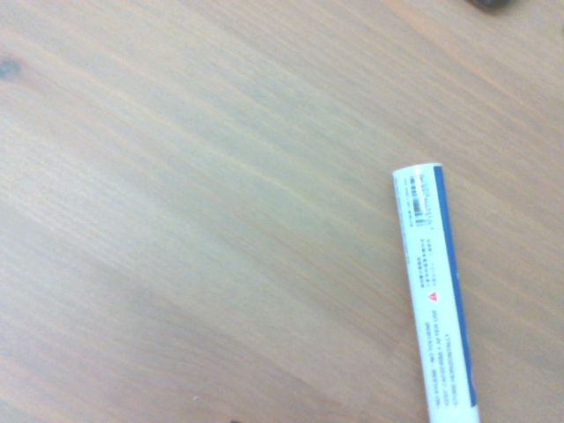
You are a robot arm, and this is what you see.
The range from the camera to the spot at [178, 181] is 7.6 inches.
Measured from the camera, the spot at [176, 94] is 7.7 inches away.
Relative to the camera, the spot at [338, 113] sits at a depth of 7.9 inches.
